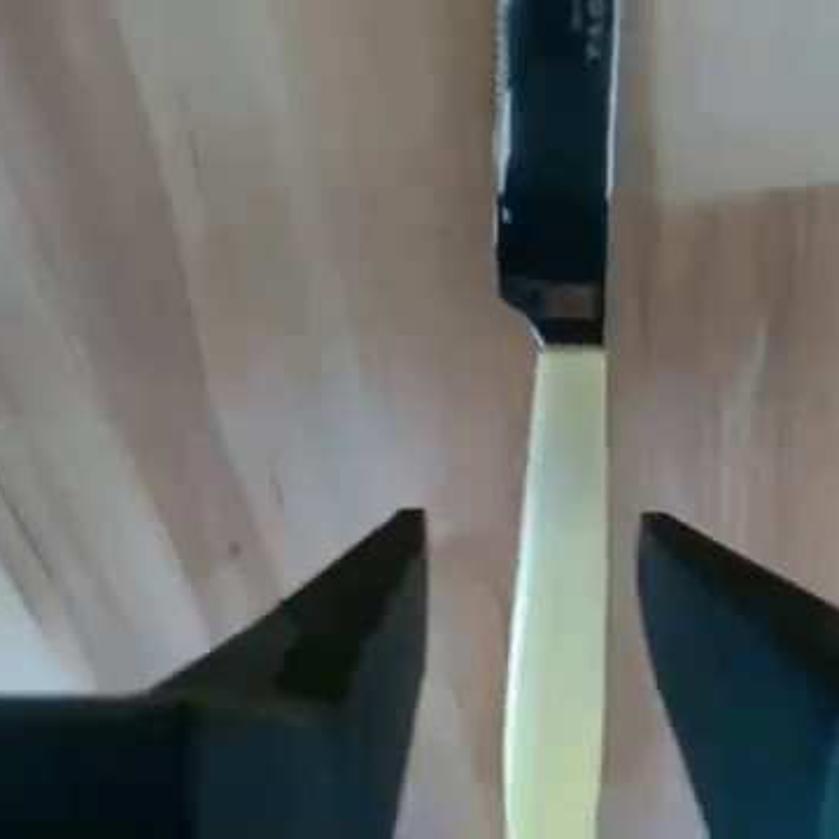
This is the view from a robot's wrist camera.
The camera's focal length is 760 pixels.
- sensor-to-pale cream handle at (558, 537) distance (mm): 113
- TCP vertical move in camera frame for the dark blade at (555, 210): up
- TCP lateral offset to the pale cream handle at (558, 537) (mm): 3 to the right
